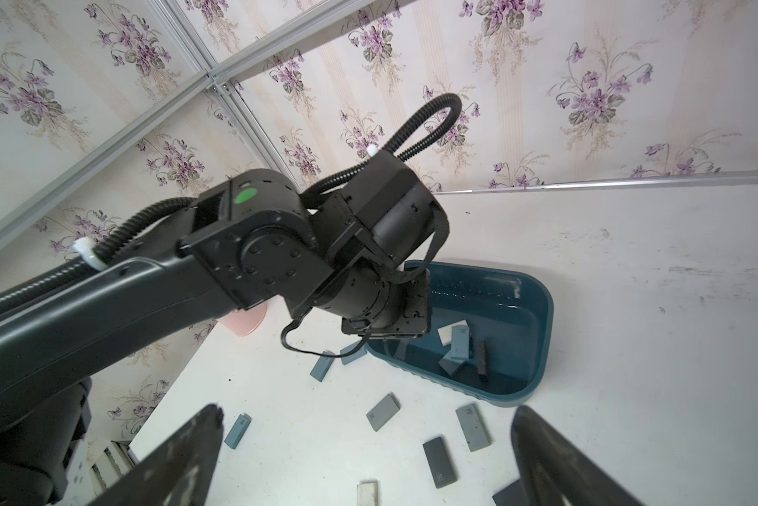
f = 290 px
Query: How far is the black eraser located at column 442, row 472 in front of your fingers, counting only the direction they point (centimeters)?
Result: About 13.9 cm.
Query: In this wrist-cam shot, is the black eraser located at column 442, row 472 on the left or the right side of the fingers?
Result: Right.
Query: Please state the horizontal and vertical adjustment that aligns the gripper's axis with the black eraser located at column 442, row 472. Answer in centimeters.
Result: Right: 9.5 cm, down: 27.8 cm.
